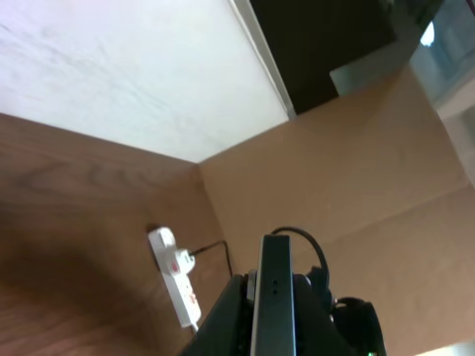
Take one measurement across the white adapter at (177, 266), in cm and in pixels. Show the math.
Actual span ≈ 20.8 cm
Edges: (162, 227), (198, 320)
Span in pixels = √((198 − 162)² + (320 − 227)²) = 100 px
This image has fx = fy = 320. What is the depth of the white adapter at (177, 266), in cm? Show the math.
Depth = focal length × actual span / span in pixels = 320 × 20.8 / 100 = 66.6 cm
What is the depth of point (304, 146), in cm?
103.8
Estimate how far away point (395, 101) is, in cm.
98.5
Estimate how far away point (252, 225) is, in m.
1.05
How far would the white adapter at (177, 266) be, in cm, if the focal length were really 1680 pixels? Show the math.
Depth = focal length × actual span / span in pixels = 1680 × 20.8 / 100 = 349.4 cm
